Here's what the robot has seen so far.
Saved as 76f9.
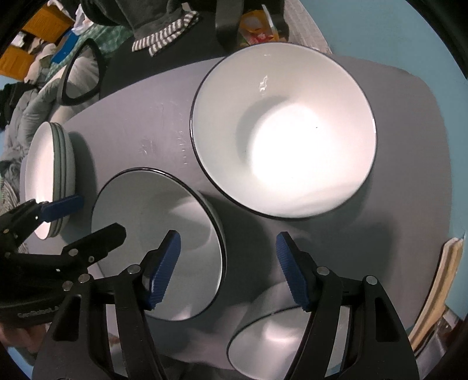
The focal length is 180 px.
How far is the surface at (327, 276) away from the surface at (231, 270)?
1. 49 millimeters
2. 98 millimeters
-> 2.
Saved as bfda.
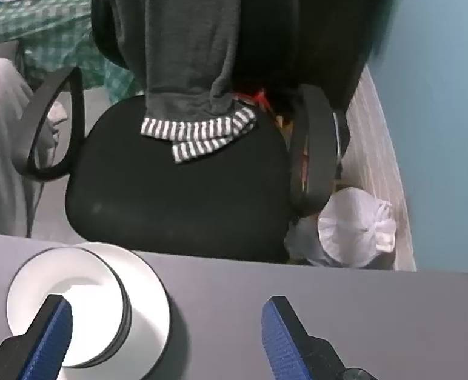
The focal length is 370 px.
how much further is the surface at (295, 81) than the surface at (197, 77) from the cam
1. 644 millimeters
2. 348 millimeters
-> 2.
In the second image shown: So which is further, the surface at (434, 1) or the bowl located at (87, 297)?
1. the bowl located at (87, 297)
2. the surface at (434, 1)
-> 2.
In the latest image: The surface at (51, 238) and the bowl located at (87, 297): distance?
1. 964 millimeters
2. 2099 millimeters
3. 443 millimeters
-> 1.
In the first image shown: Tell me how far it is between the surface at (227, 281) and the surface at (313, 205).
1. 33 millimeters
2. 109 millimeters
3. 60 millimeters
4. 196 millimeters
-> 2.
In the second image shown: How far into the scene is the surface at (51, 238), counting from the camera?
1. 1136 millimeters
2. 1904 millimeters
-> 1.
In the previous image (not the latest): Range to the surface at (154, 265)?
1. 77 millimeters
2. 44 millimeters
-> 1.
